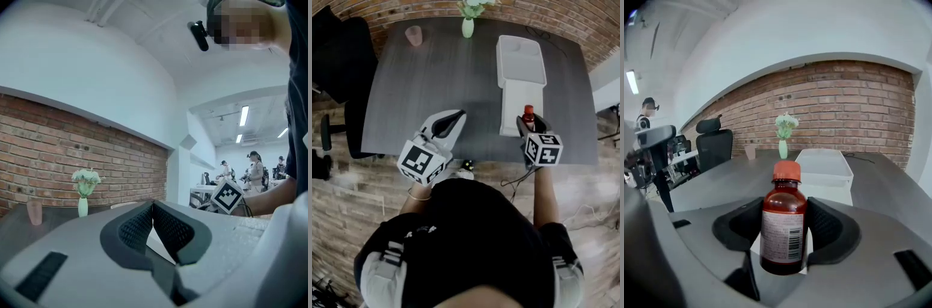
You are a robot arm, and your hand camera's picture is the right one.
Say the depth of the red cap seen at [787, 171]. The depth is 0.087 m.
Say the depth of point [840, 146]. The depth is 0.599 m.
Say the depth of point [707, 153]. The depth is 0.873 m.
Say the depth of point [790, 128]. The depth is 0.560 m.
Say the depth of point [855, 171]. The depth is 0.355 m.
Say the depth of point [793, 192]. The depth is 0.082 m.
